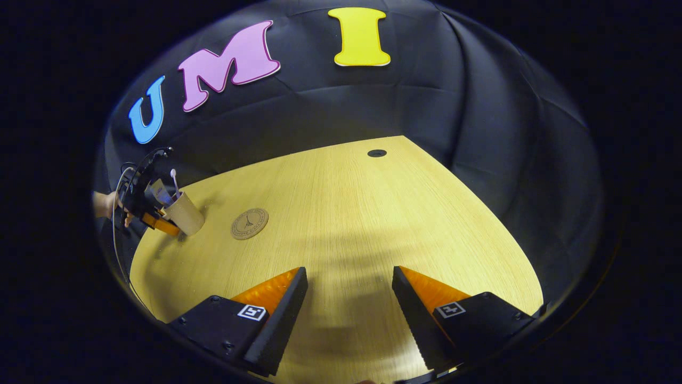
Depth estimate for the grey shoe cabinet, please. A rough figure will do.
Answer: not visible
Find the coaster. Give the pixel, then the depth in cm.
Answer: (x=249, y=223), 30 centimeters
